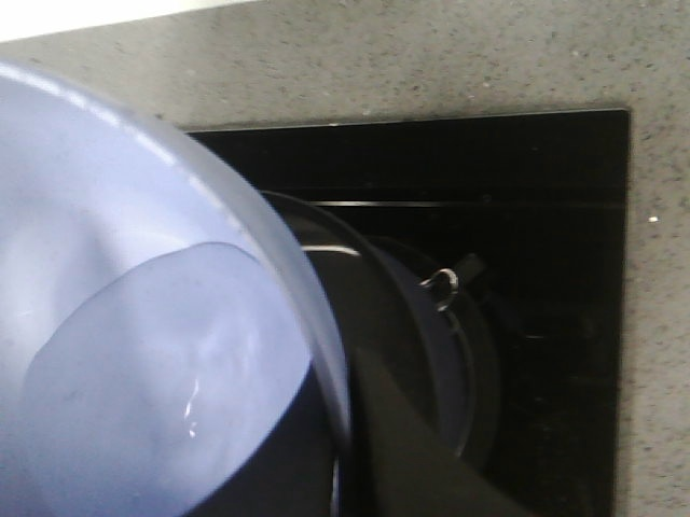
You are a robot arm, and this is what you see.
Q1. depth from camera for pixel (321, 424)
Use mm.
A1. approximately 84 millimetres

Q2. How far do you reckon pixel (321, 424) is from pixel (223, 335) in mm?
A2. approximately 61 millimetres

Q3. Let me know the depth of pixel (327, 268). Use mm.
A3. approximately 190 millimetres

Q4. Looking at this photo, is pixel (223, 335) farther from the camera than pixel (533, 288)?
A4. nope

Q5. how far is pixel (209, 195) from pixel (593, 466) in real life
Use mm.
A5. approximately 271 millimetres

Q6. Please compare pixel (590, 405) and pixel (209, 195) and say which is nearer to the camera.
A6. pixel (209, 195)

